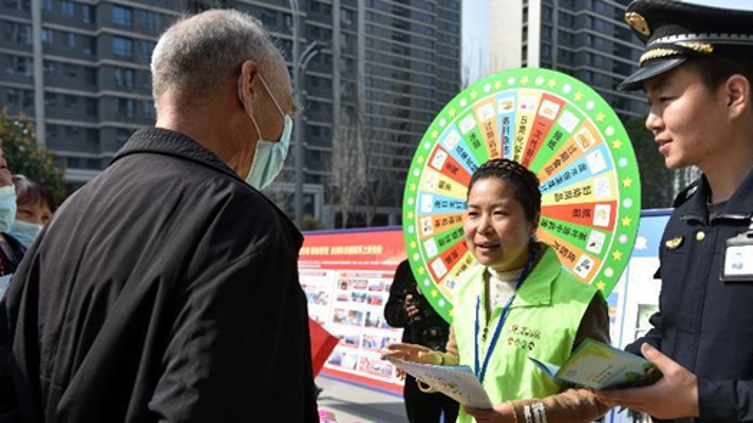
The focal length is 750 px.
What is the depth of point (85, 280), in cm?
81.5
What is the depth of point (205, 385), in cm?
73.8
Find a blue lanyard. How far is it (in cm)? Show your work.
Location: (498, 324)
Edges: (474, 372), (531, 250)
Span in pixels = √((531 − 474)² + (372 − 250)²) = 135 px
True span ≈ 25.2 cm
Distance = focal length × true span / span in pixels = 750 × 25.2 / 135 = 140.0 cm
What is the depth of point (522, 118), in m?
1.64
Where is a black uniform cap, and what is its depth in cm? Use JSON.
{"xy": [696, 35], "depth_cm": 110.7}
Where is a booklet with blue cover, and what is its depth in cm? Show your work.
Location: (601, 367)
Edges: (529, 359), (660, 372)
Span in pixels = √((660 − 529)² + (372 − 359)²) = 132 px
True span ≈ 17.3 cm
Distance = focal length × true span / span in pixels = 750 × 17.3 / 132 = 98.3 cm
